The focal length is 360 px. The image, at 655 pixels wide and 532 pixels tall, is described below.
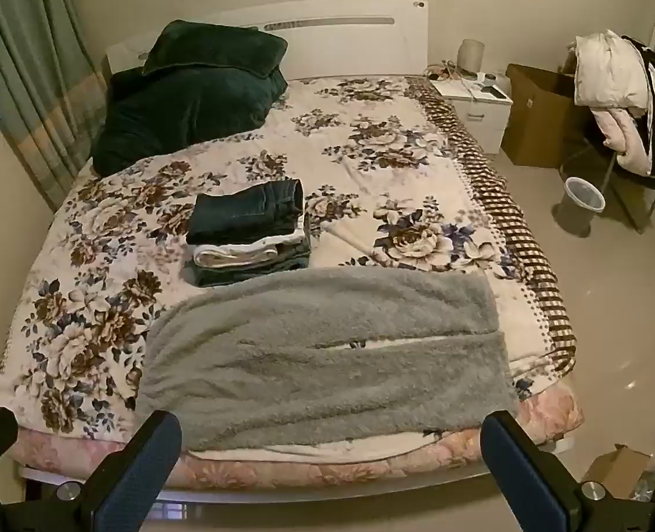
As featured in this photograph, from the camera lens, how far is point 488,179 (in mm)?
1153

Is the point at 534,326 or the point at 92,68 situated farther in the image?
the point at 92,68

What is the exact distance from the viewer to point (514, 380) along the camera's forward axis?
0.738m

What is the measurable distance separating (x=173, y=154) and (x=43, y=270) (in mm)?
695

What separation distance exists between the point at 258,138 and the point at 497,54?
1.649 meters

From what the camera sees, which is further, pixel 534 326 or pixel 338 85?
pixel 338 85

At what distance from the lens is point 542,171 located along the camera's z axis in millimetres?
2037

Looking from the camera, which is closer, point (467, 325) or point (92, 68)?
point (467, 325)

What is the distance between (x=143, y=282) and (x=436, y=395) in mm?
834

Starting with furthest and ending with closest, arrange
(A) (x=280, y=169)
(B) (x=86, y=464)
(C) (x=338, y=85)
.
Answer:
(C) (x=338, y=85) → (A) (x=280, y=169) → (B) (x=86, y=464)

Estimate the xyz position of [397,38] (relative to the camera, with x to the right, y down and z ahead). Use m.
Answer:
(0.375, -1.280, 1.689)

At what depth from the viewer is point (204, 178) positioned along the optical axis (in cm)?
122.4

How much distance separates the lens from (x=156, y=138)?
4.388 feet

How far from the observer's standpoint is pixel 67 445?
65.1cm

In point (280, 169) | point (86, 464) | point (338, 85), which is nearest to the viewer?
point (86, 464)

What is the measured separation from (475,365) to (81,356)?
3.337 ft

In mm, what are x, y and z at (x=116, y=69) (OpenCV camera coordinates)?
(-1214, -1192, 1606)

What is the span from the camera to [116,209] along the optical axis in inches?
45.47

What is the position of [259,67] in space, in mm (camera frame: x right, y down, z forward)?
(-316, -945, 1497)

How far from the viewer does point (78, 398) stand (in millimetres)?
720

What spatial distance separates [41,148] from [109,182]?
464 mm

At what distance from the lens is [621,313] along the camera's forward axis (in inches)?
53.50

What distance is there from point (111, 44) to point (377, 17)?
1.480 meters
